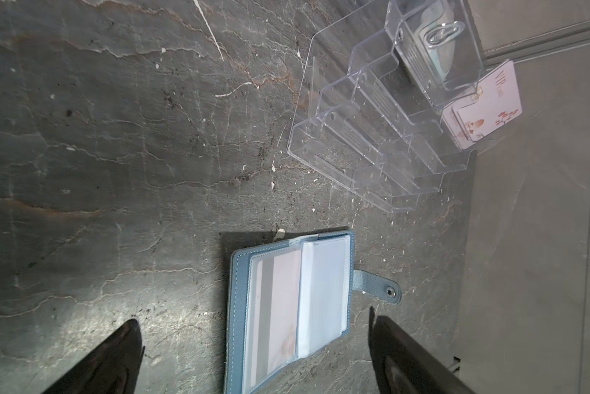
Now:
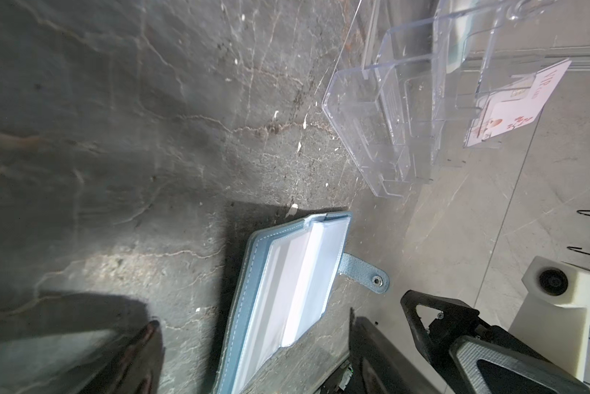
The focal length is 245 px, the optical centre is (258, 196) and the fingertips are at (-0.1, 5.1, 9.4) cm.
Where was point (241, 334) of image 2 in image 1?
[241, 332]
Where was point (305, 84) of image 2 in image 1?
[266, 141]
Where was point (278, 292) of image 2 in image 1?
[274, 300]
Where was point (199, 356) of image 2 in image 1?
[213, 352]
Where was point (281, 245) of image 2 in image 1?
[263, 260]
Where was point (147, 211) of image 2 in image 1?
[158, 243]
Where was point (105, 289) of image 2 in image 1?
[137, 292]
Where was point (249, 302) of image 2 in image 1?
[242, 305]
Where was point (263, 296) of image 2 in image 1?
[255, 301]
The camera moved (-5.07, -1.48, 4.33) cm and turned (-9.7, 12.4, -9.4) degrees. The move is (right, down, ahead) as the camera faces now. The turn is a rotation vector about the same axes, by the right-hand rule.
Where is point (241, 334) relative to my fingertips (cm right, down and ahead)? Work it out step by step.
In image 1: (241, 332)
Lens distortion: small
With the camera's turn undone = (241, 332) rotated by (9.7, -12.4, 9.4) degrees = (171, 278)
Disparity in x = 171 - 241 = -70 px
Pixels from centre = 171 - 258 = -87 px
Depth = (focal length · move right - pixels from centre · move ahead) / disparity = (245 · (-5.07) - (-87) · 4.33) / (-70) = (-1242.15 - (-376.71)) / (-70) = -865.44 / (-70) = 12.4 cm
Right of the camera ≈ -0.8 cm
Down from the camera ≈ 6.6 cm
From the fingertips = (right, down, depth) - fingertips = (-0.8, 6.6, 12.4) - (-0.1, 5.1, 9.4) = (-0.7, 1.5, 3.0) cm
Between the fingers? no
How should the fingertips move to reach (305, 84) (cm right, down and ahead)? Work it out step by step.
In image 1: (266, 141)
Lens distortion: small
With the camera's turn undone = (266, 141) rotated by (9.7, -12.4, 9.4) degrees = (225, 92)
Disparity in x = 225 - 305 = -80 px
Pixels from centre = 225 - 258 = -33 px
Depth = (focal length · move right - pixels from centre · move ahead) / disparity = (245 · (-5.07) - (-33) · 4.33) / (-80) = (-1242.15 - (-142.89)) / (-80) = -1099.26 / (-80) = 13.7 cm
Right of the camera ≈ 2.6 cm
Down from the camera ≈ -5.9 cm
From the fingertips = (right, down, depth) - fingertips = (2.6, -5.9, 13.7) - (-0.1, 5.1, 9.4) = (2.7, -11.0, 4.3) cm
Between the fingers? no
